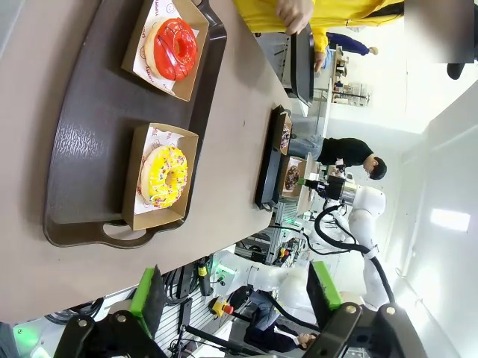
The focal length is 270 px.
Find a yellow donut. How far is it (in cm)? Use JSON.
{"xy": [165, 167], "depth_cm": 37.7}
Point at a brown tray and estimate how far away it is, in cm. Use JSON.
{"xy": [108, 101], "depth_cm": 29.3}
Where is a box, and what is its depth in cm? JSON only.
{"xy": [165, 11], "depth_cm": 31.9}
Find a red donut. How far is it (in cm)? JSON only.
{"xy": [169, 45], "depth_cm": 31.5}
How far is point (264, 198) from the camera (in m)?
1.022
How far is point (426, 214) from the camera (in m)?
3.264
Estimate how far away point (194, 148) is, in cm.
45.1
